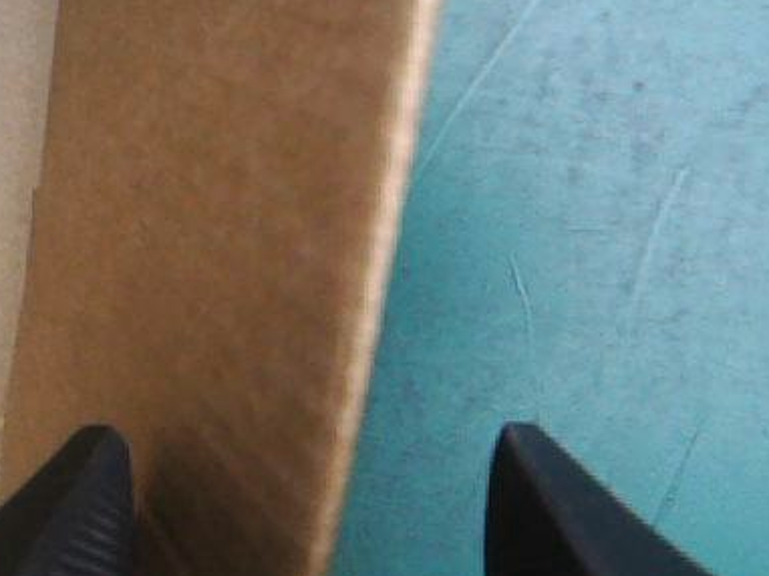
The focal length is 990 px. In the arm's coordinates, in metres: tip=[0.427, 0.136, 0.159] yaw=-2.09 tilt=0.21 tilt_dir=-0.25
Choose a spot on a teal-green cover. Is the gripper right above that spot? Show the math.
Teal-green cover: at (667, 256)
Going straight down, the gripper lands at: (302, 496)
Gap right in the image ~ 0.067 m
Gap up in the image ~ 0.018 m
Image right, in the arm's axes = (cos(yaw), sin(yaw)) = (cos(-2.09), sin(-2.09)) = (-0.496, -0.868)
Image up, in the arm's axes = (-sin(yaw), cos(yaw)) = (0.868, -0.496)
Move = gap right * image right + gap up * image up = 0.067 * (-0.496, -0.868) + 0.018 * (0.868, -0.496) = (-0.018, -0.067) m
Goal = tip + move = (0.427, 0.136) + (-0.018, -0.067) = (0.409, 0.069) m
Length of the move = sqrt((-0.018)**2 + (-0.067)**2) = 0.069 m
Lined up (within 0.02 m)? 0.069 >= 0.02, so no
